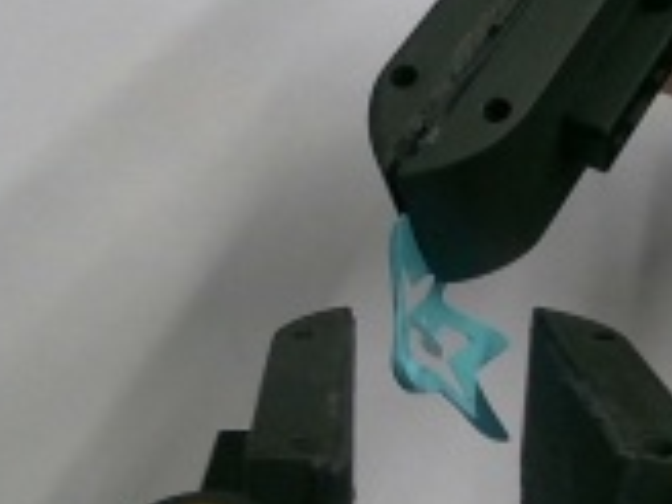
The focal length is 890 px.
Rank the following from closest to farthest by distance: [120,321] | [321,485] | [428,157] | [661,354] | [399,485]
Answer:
[321,485] → [428,157] → [399,485] → [120,321] → [661,354]

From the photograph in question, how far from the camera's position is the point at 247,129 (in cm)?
26.4

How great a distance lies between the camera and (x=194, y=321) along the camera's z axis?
0.674ft

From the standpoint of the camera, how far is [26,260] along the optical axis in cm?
21.0

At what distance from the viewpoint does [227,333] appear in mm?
204

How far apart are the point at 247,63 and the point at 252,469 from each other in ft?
0.755

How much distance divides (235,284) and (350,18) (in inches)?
5.63

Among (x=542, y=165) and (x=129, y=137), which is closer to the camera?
(x=542, y=165)

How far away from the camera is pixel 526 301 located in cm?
23.1

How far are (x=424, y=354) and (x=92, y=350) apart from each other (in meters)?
0.108

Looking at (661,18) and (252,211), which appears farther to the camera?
(252,211)

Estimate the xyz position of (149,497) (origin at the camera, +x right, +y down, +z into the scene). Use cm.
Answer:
(-3.6, 4.8, 17.0)

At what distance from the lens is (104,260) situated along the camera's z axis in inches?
8.44

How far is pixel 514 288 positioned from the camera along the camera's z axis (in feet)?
0.768

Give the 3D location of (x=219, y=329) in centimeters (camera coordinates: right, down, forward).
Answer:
(-2.7, 1.8, 20.5)

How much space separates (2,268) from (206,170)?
6.3 cm

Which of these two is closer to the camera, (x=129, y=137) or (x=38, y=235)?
(x=38, y=235)

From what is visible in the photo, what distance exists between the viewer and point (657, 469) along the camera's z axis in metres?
0.073

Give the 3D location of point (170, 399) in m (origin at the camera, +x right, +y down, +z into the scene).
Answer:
(-0.035, 0.031, 0.188)

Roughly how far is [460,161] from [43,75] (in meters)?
0.200

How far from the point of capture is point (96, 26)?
290 mm

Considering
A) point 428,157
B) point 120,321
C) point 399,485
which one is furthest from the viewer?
point 120,321

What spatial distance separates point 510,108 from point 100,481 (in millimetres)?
114
